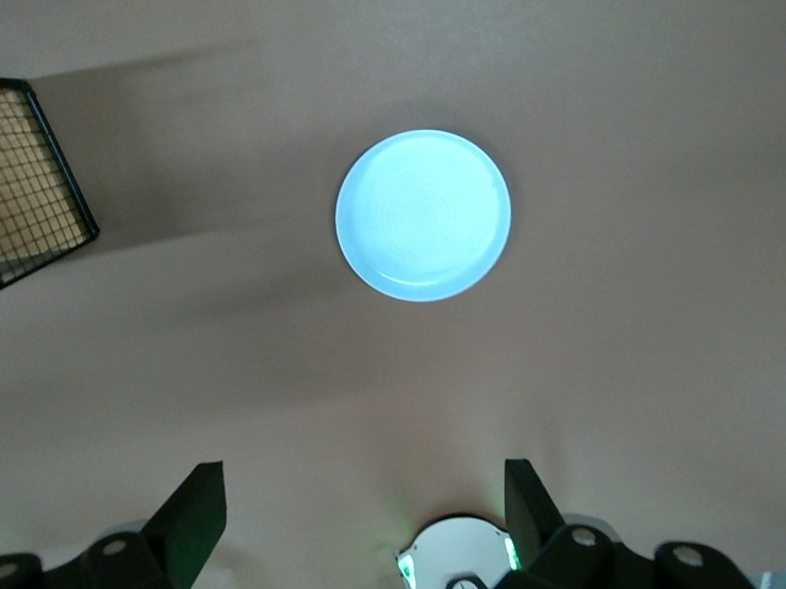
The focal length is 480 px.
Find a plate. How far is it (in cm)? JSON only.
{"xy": [424, 215], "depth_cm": 51.9}
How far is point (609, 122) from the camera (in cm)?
49.0
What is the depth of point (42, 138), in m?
0.46
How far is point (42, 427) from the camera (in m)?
0.61
